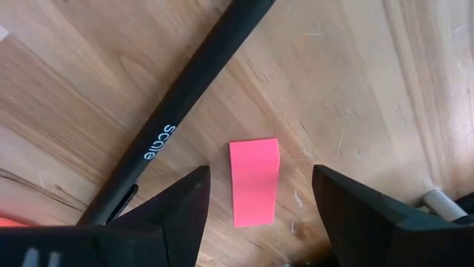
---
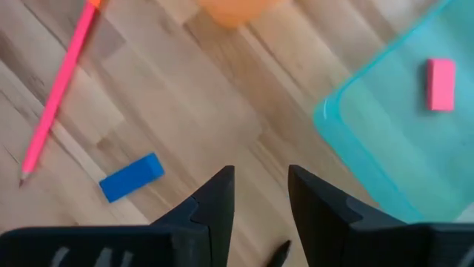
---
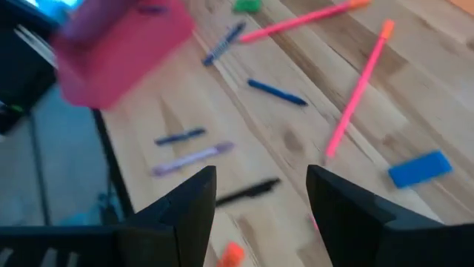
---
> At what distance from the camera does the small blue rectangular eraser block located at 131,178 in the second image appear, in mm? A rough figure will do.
Measured from the camera, the small blue rectangular eraser block located at 131,178 in the second image is 199 mm away.
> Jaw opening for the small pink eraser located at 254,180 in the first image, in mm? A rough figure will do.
Side to side, the width of the small pink eraser located at 254,180 in the first image is about 22 mm.
